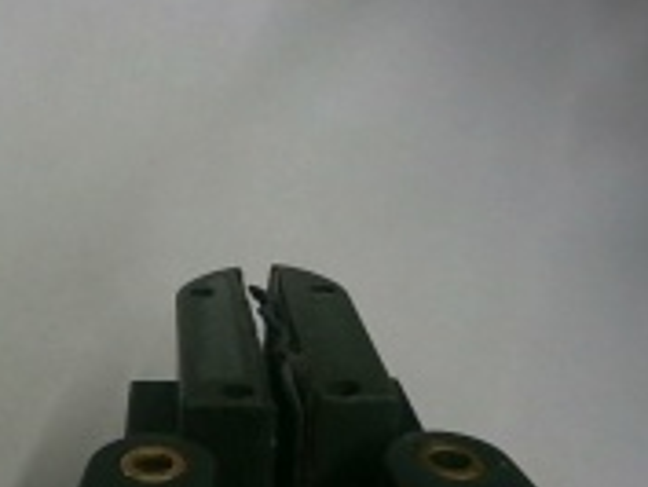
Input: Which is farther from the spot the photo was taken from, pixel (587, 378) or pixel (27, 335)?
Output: pixel (587, 378)
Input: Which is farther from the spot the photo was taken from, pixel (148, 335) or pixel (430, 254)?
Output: pixel (430, 254)
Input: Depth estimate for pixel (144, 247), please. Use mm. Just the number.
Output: 152
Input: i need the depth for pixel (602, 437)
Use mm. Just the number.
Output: 153
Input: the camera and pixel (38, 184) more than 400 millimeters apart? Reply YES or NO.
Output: NO
